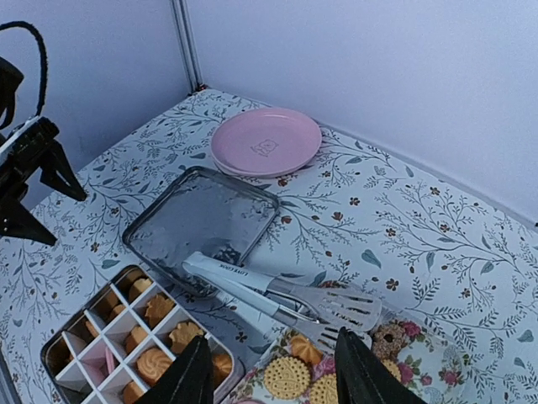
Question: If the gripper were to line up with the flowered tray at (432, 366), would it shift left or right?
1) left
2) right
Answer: 2

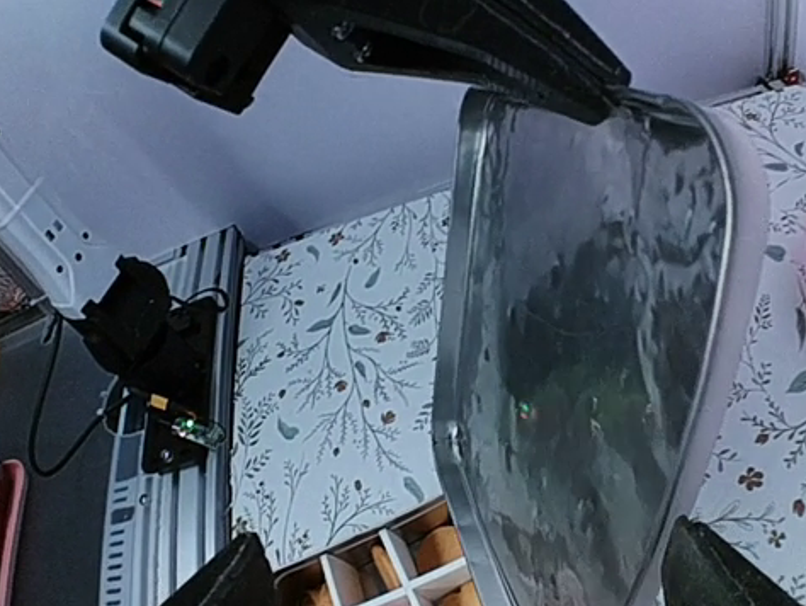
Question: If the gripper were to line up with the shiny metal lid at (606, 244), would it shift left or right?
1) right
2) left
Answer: 1

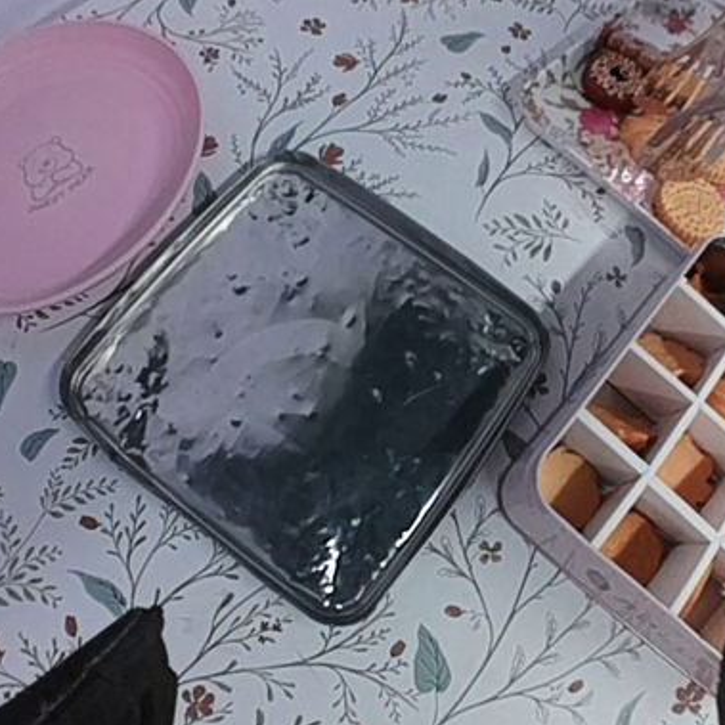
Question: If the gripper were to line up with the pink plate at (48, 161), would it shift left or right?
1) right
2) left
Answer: 2

